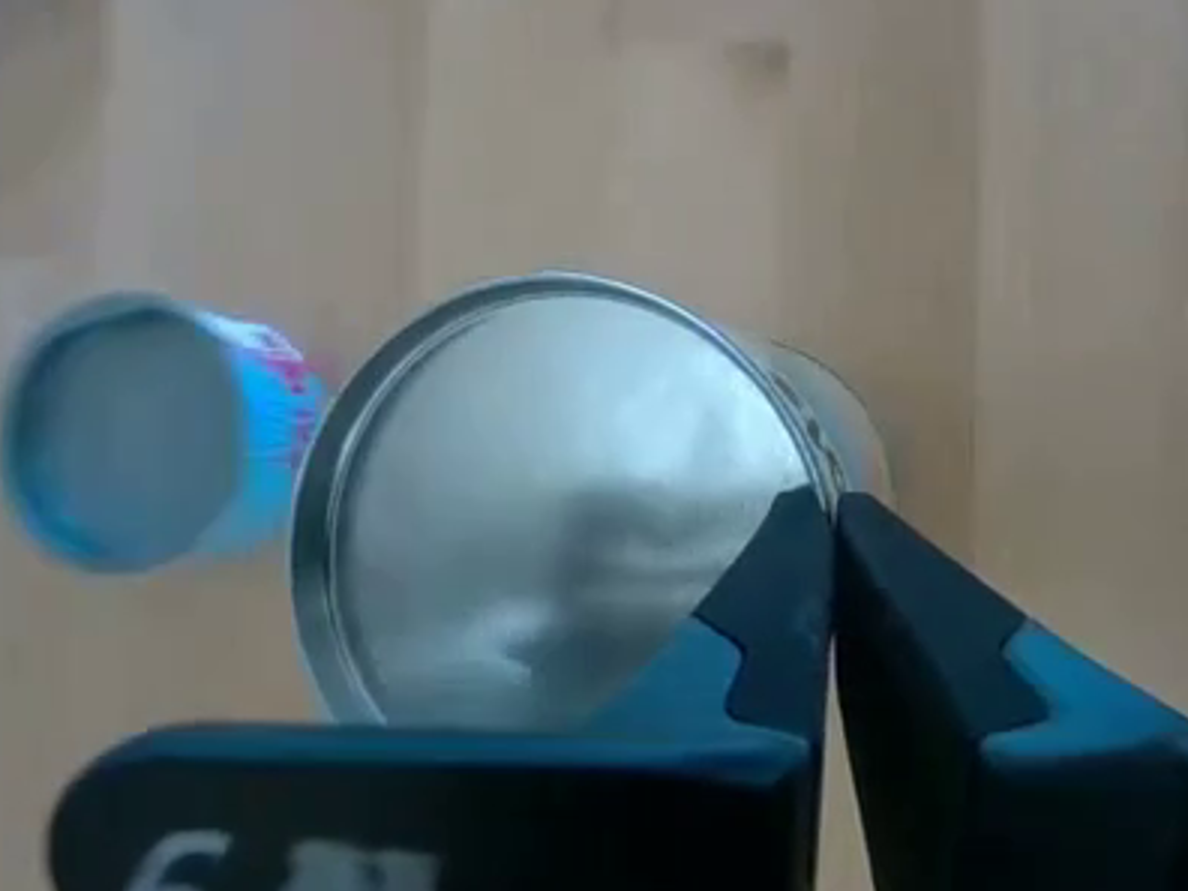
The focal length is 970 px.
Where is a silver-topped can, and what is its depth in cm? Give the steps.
Location: (565, 439)
Endpoints: (306, 661), (747, 339)
Apparent size = sqrt((747 - 306)^2 + (661 - 339)^2) = 546 px
Physical size: about 7.1 cm
Distance from the camera = focal length * physical size / apparent size = 970 * 7.1 / 546 = 12.6 cm
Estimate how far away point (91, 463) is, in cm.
23.0
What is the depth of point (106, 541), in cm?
22.7
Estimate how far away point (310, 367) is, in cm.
25.2
